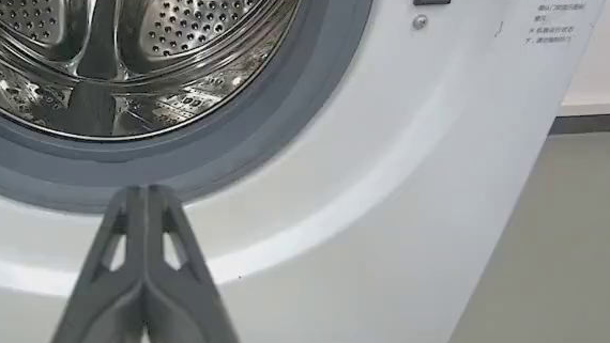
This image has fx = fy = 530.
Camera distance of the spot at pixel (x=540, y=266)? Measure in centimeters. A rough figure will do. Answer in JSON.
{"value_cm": 85}
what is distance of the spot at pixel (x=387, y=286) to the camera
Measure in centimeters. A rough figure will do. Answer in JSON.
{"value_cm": 48}
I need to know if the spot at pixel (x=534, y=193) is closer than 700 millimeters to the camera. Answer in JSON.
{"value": false}
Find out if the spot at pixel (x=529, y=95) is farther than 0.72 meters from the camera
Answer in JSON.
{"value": false}
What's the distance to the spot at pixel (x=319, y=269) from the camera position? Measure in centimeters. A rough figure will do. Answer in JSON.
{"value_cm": 44}
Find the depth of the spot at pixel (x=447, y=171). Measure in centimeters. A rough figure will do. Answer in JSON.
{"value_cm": 41}
